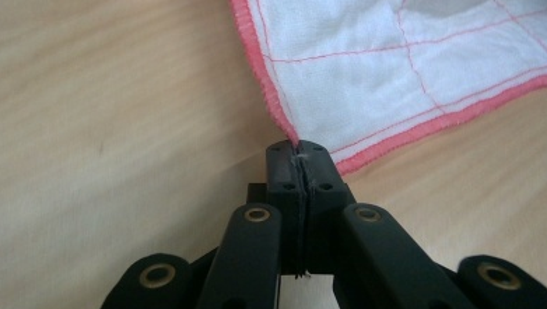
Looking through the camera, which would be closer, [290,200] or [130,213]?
[290,200]

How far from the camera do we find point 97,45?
0.130 metres

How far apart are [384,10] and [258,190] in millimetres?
132

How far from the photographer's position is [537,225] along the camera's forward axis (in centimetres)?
13.0

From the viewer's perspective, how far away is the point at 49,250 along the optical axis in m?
0.094

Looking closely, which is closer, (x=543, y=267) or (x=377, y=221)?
(x=377, y=221)

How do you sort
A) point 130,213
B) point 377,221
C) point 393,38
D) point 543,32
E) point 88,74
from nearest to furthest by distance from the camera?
point 377,221, point 130,213, point 88,74, point 393,38, point 543,32

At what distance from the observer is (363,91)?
5.34 inches

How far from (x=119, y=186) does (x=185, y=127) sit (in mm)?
33

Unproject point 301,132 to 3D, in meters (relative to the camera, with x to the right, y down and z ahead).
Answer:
(0.011, -0.009, 0.118)

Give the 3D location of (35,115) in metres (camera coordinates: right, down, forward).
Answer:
(-0.091, -0.015, 0.112)

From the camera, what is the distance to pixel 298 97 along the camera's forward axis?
126mm

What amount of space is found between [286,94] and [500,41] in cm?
14.0

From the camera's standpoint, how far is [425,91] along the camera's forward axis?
0.146 meters

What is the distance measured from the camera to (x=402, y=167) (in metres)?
0.131

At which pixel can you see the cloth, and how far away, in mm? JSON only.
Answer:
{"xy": [402, 66], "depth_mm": 151}

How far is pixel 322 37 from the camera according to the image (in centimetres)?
14.2
